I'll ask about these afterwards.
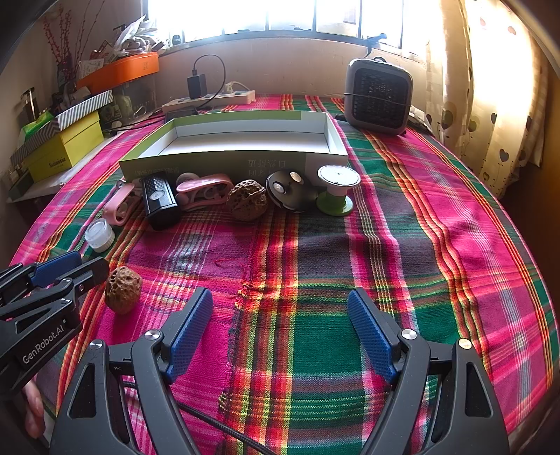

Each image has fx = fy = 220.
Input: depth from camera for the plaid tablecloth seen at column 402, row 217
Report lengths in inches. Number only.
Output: 6.7
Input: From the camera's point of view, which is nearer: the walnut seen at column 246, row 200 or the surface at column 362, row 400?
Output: surface at column 362, row 400
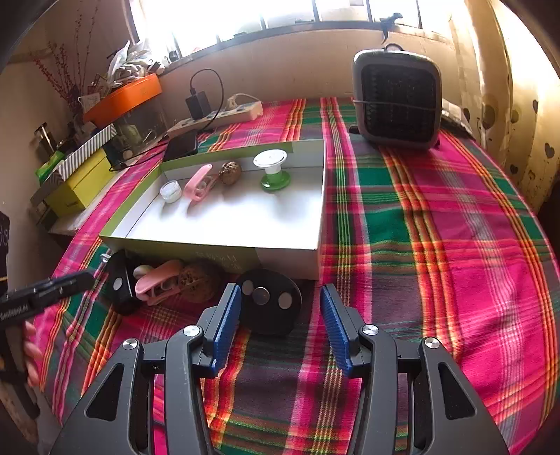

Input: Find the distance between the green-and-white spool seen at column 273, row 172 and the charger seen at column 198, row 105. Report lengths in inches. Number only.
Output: 14.8
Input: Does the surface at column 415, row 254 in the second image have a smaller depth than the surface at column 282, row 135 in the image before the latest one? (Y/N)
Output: Y
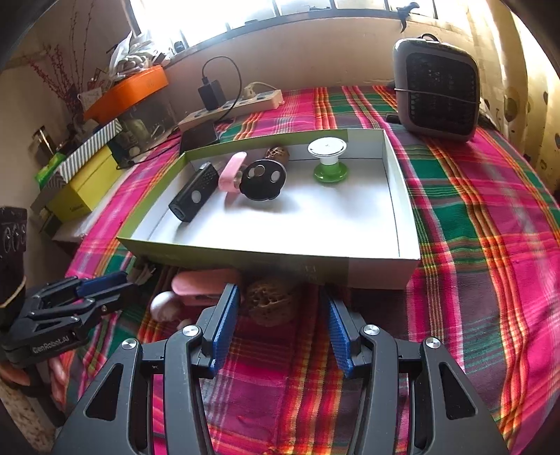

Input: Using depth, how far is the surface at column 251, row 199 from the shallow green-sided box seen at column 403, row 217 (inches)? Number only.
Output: 5.1
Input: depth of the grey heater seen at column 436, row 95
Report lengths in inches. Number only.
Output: 6.2
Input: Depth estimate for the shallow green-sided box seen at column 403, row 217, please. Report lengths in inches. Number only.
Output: 4.9
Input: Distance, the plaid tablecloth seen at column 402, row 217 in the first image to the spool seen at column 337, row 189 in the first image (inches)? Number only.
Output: 2.7
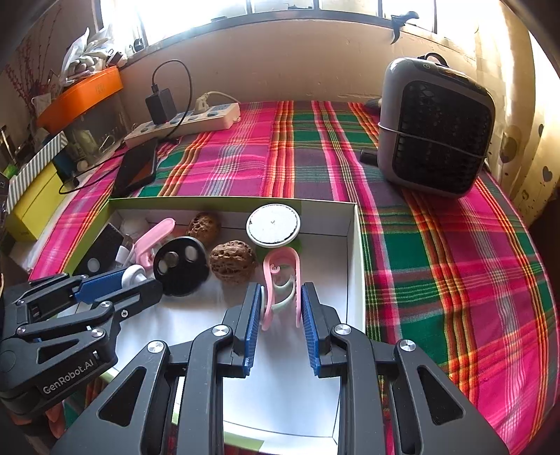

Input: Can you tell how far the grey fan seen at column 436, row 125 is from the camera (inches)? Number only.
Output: 5.0
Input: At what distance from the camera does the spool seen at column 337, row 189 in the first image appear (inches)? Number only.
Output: 6.2
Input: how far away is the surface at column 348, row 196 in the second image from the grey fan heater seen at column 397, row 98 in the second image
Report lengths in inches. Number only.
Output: 5.7
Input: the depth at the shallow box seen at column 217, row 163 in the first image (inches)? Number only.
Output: 7.3
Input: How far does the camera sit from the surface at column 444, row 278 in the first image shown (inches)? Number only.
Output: 4.9
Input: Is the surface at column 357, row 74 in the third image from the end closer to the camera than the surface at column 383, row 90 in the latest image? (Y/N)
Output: N
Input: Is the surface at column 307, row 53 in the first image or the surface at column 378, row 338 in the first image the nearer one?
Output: surface at column 378, row 338 in the first image
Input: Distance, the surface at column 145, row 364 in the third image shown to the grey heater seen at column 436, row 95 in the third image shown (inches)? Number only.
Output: 13.0
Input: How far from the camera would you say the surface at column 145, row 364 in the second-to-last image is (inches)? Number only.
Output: 2.4
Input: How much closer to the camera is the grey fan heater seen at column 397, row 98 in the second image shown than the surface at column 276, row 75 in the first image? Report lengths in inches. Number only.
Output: 13.1
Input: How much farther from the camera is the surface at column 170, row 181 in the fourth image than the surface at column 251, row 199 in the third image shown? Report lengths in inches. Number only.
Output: 1.7
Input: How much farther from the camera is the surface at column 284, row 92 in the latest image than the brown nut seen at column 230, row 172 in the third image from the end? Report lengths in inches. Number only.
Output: 7.0
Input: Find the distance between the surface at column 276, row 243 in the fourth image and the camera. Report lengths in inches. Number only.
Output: 4.9
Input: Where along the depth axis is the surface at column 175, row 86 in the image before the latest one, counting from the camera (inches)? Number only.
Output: 18.9
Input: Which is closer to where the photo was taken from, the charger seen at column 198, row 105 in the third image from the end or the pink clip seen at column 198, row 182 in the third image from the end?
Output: pink clip
